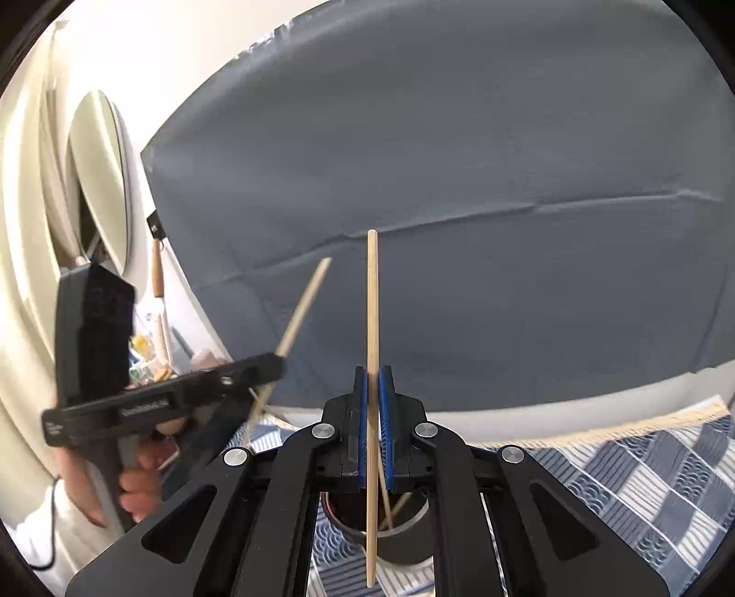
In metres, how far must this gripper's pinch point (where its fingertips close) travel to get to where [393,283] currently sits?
0.220

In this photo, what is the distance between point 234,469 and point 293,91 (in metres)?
0.350

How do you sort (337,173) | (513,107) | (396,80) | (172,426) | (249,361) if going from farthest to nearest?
(172,426) > (337,173) > (396,80) > (513,107) > (249,361)

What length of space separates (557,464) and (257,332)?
53.1 centimetres

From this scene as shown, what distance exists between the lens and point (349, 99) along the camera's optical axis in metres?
0.240

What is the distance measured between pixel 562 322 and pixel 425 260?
0.191 meters

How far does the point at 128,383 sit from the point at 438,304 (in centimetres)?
32.9

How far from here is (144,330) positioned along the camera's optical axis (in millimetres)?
621

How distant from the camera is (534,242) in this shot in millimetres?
256

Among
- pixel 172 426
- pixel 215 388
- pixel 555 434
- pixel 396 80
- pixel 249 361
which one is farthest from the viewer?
pixel 172 426

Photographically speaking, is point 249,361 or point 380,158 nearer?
point 249,361

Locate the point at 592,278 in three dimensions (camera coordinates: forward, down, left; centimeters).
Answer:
(24.7, -3.2, -26.1)

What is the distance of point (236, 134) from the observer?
29.7 centimetres

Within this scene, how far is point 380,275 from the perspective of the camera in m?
0.338

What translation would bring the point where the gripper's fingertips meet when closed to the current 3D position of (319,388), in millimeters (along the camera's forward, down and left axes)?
(371, 114, 86)

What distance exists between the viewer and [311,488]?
61 millimetres

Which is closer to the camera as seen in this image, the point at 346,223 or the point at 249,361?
the point at 249,361

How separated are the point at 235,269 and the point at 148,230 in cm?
28.6

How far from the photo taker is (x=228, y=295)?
45.5 cm

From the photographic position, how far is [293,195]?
32.0 centimetres

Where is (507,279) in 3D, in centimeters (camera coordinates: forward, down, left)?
(28.8, -3.0, -15.9)

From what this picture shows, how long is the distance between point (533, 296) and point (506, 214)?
10.3cm

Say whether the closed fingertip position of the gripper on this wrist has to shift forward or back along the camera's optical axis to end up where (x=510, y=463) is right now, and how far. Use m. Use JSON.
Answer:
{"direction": "back", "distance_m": 0.066}

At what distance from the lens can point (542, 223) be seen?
243 mm

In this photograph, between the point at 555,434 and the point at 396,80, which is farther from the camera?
the point at 555,434

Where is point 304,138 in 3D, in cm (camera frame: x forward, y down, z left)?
(27.7, -19.1, 7.0)

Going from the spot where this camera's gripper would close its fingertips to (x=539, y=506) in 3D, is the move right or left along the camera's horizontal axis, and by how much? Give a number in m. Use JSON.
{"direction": "right", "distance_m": 0.046}
